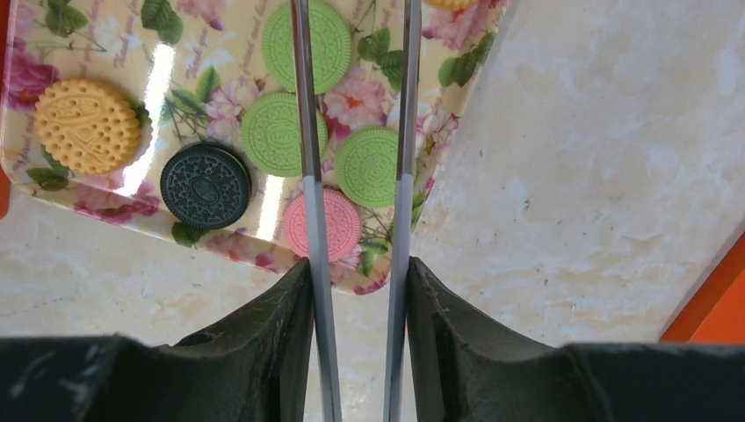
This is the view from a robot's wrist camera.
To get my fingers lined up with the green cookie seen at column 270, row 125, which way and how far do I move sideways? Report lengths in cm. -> Left 4.9 cm
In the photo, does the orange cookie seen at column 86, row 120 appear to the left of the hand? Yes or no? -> Yes
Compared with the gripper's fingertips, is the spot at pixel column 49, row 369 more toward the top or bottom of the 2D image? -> Bottom
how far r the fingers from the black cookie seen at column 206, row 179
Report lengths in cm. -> Approximately 10.4 cm
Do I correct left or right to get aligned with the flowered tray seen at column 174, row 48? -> Left
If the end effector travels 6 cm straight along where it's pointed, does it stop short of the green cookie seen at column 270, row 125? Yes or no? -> Yes
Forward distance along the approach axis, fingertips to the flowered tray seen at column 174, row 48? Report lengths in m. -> Approximately 0.106 m
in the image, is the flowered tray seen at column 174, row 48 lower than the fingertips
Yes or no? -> No
